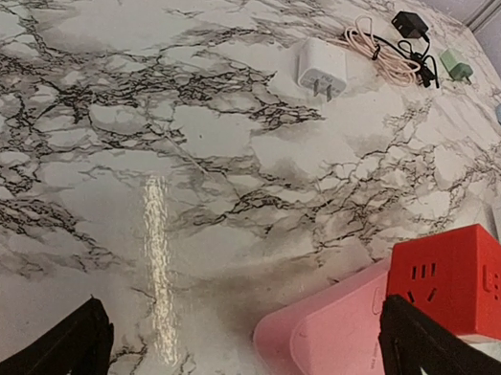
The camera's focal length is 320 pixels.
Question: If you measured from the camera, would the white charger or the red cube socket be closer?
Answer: red cube socket

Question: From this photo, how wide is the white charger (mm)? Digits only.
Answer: 44

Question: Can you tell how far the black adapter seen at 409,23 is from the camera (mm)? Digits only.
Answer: 393

